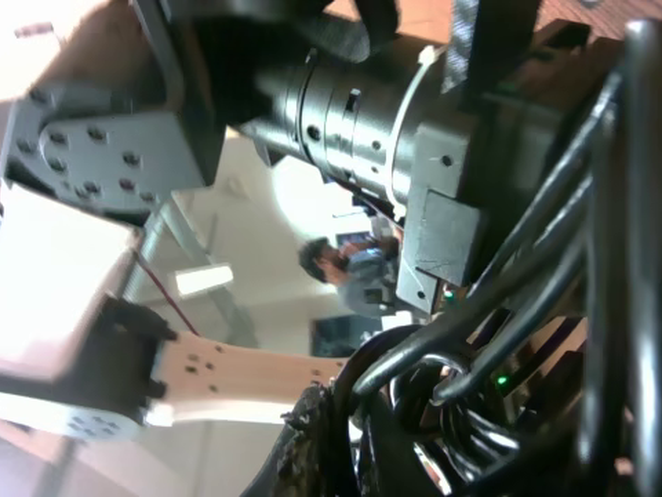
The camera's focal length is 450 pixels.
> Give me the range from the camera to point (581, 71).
Depth: 12.1 centimeters.
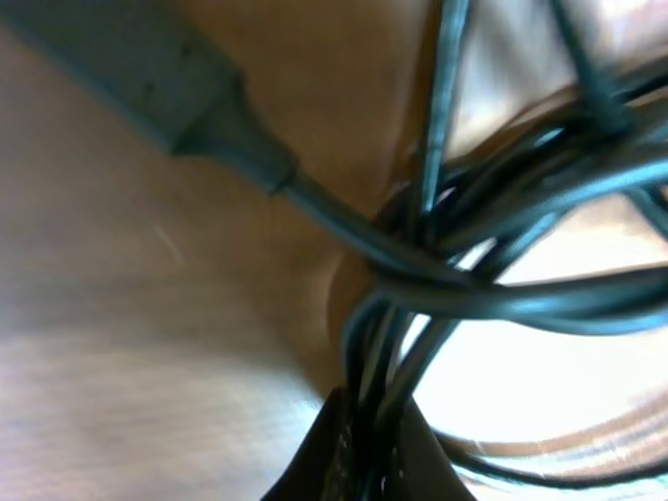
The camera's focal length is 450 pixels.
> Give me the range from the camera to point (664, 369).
Depth: 9.7 centimeters.
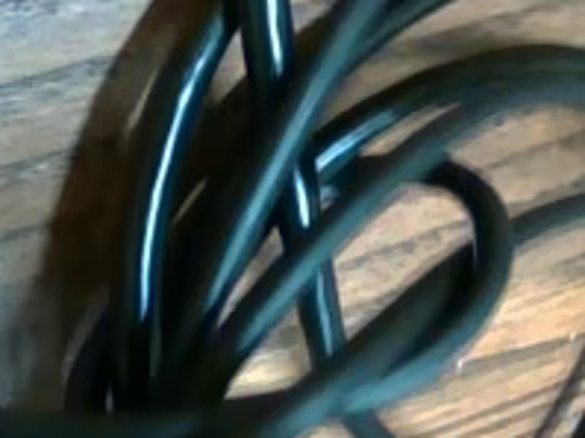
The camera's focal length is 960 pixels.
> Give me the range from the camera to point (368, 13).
Depth: 9.8 centimeters.
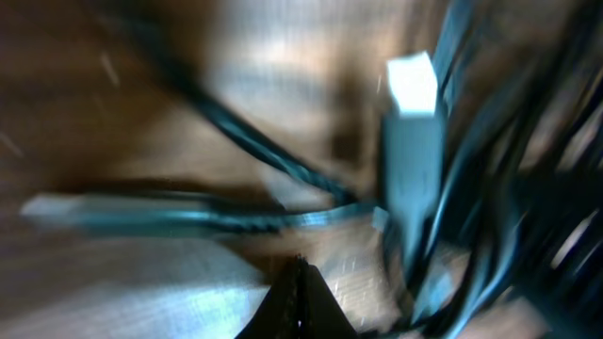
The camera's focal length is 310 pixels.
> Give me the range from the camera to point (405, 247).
Depth: 11.2 centimeters.
